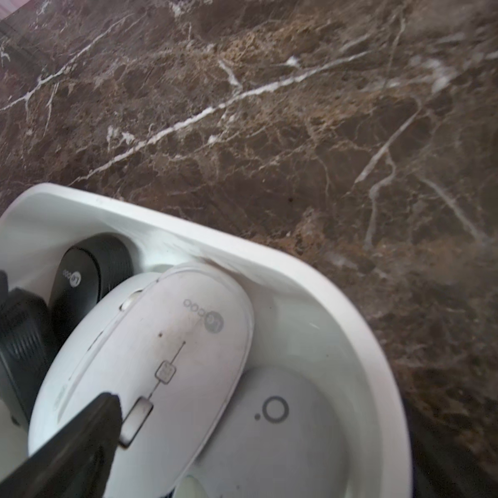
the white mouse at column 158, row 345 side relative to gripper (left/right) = left
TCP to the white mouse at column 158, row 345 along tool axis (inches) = 1
